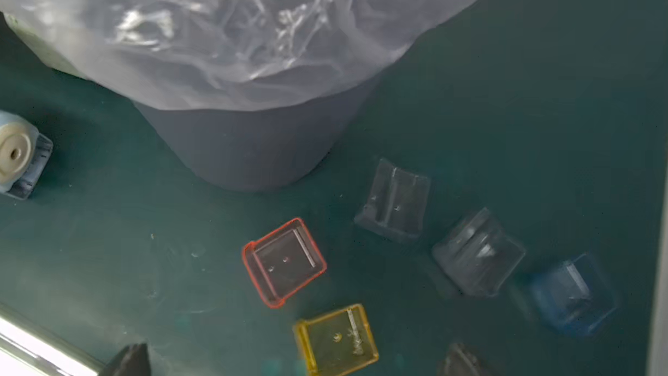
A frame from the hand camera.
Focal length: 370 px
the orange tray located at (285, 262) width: 7.0cm
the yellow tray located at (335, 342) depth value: 33.4cm
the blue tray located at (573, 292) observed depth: 37.3cm
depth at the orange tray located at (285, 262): 35.5cm
